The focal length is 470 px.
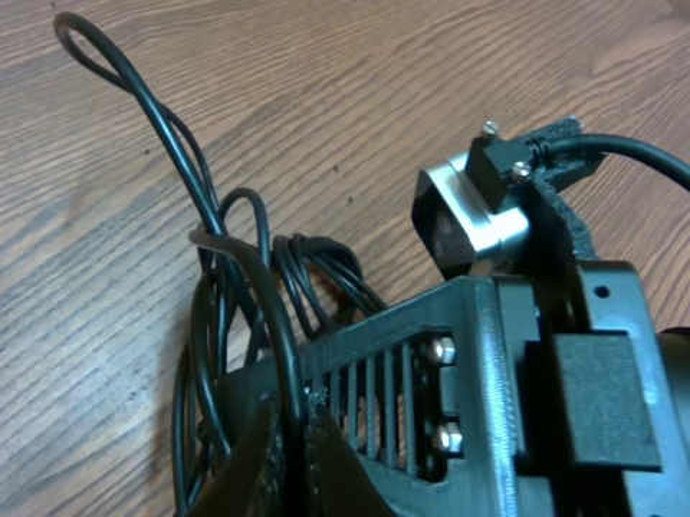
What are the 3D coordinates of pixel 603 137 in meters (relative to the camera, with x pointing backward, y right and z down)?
(-0.156, 0.082, -0.039)

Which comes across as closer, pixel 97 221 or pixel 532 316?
pixel 532 316

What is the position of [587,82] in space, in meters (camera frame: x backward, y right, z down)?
(-0.506, 0.249, -0.182)

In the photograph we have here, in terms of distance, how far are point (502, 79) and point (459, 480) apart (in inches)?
16.94

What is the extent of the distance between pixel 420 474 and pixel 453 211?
0.089 m

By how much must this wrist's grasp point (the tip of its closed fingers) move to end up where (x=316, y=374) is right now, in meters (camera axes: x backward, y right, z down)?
(-0.030, 0.002, -0.003)

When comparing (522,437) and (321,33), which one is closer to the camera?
(522,437)

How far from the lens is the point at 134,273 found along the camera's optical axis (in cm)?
25.3

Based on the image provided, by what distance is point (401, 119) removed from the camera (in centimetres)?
38.1

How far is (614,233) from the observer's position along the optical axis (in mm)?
428

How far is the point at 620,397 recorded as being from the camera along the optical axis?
96 millimetres

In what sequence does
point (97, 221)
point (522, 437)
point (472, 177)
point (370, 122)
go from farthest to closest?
1. point (370, 122)
2. point (97, 221)
3. point (472, 177)
4. point (522, 437)

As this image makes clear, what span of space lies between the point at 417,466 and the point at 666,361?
6.8 centimetres

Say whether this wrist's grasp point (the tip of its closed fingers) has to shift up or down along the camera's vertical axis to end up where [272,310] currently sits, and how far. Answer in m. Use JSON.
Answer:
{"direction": "up", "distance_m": 0.023}

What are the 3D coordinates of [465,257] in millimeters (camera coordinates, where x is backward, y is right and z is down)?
(-170, 42, 0)

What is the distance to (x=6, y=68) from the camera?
10.52 inches

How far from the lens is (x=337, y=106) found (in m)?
0.359

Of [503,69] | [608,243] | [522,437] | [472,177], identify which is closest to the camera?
[522,437]

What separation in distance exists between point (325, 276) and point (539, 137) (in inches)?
6.59

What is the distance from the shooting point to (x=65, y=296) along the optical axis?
23.4 centimetres

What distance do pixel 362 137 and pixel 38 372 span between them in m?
0.263

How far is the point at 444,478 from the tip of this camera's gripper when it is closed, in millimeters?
35

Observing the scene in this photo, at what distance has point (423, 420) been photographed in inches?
4.46

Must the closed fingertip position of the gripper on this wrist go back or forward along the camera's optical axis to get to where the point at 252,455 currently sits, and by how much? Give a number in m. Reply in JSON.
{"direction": "back", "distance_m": 0.027}

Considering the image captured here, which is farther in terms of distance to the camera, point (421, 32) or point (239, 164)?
point (421, 32)

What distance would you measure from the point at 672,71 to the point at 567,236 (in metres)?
0.582

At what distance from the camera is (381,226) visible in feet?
1.092
